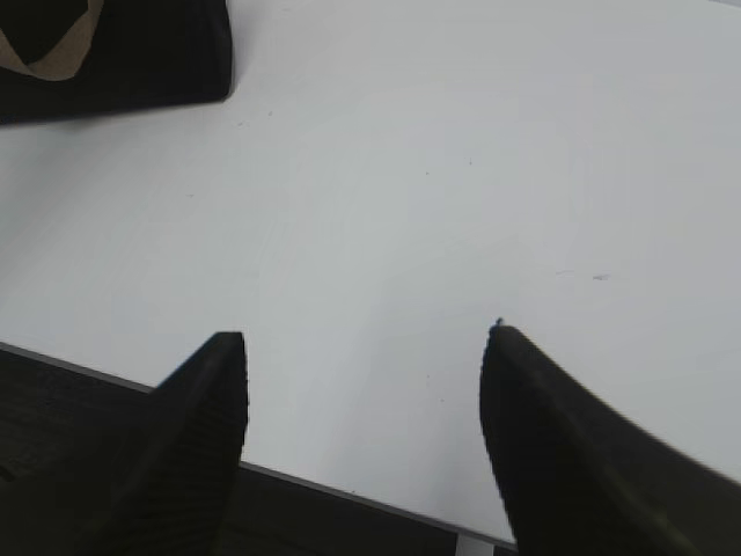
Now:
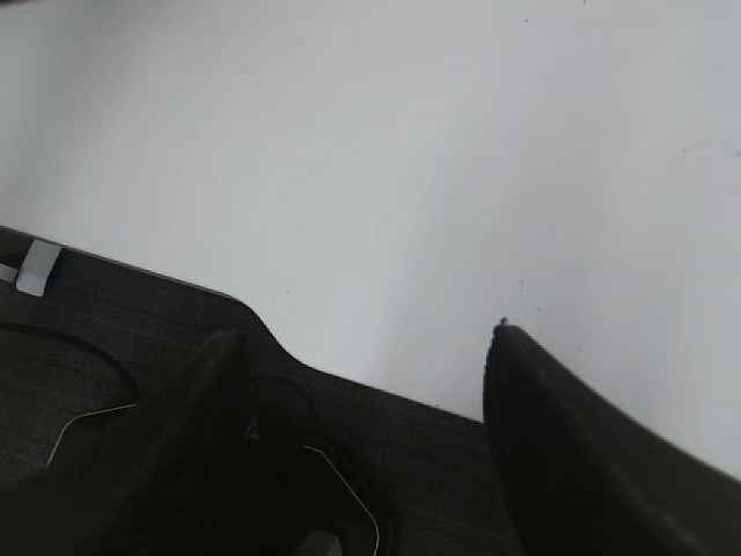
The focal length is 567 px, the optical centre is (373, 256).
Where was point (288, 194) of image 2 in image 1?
[221, 294]
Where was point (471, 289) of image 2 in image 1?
[386, 380]
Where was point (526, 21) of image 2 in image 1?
[427, 168]
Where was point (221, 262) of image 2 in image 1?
[149, 355]
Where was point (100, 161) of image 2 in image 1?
[38, 261]
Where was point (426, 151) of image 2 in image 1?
[347, 262]
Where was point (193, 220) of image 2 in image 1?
[126, 316]
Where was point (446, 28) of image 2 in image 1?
[364, 169]
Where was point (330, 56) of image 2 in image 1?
[266, 184]
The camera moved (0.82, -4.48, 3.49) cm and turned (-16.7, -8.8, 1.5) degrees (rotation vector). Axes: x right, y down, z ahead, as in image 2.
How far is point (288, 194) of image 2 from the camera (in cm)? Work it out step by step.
Match in image 1: (221, 294)
Lens distortion: small
Without the rotation = (221, 294) rotated by (16.7, 8.8, -1.5) degrees = (308, 130)
Shift in y = 130 - 194 = -64 px
Pixels from centre = 130 - 256 = -126 px
Depth = (focal length * move down - pixels from centre * move ahead) / shift = (567 * (-4.48) - (-126) * 3.49) / (-64) = (-2540.16 - (-439.74)) / (-64) = -2100.42 / (-64) = 32.8 cm
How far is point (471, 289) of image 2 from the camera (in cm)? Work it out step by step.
Match in image 1: (386, 380)
Lens distortion: small
Without the rotation = (386, 380) rotated by (16.7, 8.8, -1.5) degrees = (475, 212)
Shift in y = 212 - 289 = -77 px
Pixels from centre = 212 - 256 = -44 px
Depth = (focal length * move down - pixels from centre * move ahead) / shift = (567 * (-4.48) - (-44) * 3.49) / (-77) = (-2540.16 - (-153.56)) / (-77) = -2386.6 / (-77) = 31.0 cm
